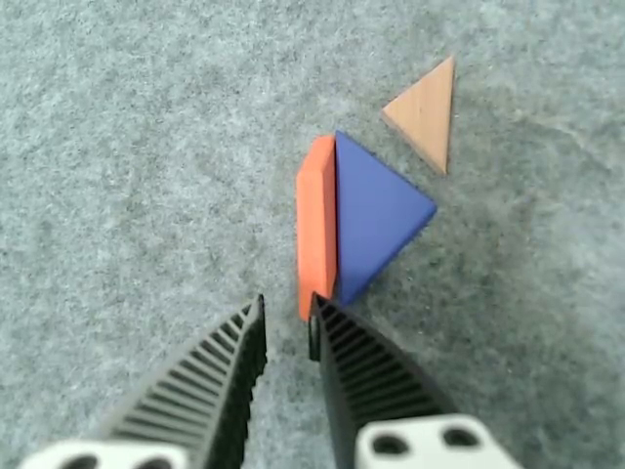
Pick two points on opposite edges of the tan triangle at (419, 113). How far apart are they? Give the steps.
True size ≈ 2.3 cm
Edge pixels: (383, 111), (450, 115)
Apparent size = √((450 − 383)² + (115 − 111)²) = 67 px
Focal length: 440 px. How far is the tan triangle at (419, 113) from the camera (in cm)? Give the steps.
Depth = focal length × true size / apparent size = 440 × 2.3 / 67 = 15.1 cm
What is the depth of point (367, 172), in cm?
14.6
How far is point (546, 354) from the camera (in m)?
0.134
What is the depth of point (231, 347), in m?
0.103
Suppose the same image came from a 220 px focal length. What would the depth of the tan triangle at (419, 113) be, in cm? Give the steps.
Depth = focal length × true size / apparent size = 220 × 2.3 / 67 = 7.6 cm
